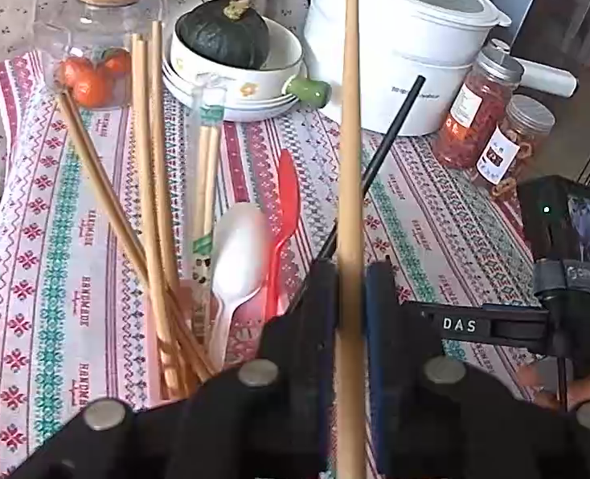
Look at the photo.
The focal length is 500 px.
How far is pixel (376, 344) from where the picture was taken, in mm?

roughly 93 millimetres

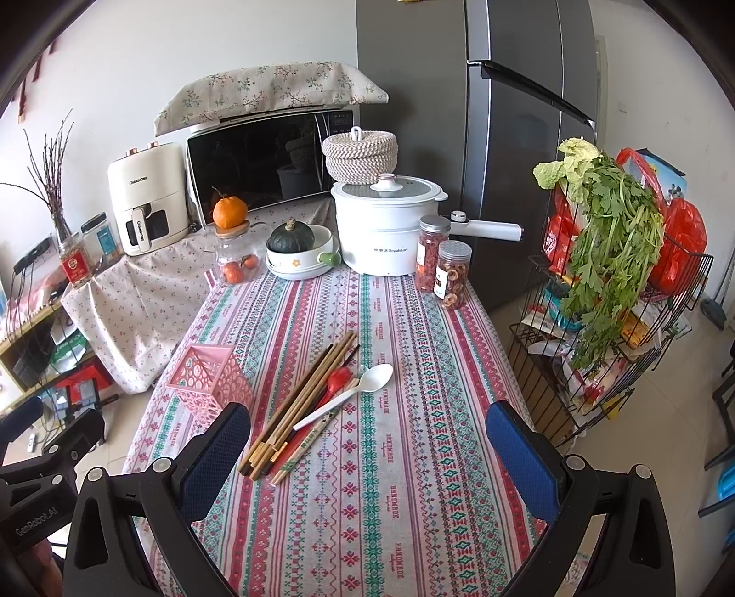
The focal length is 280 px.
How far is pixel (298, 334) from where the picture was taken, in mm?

roughly 478 millimetres

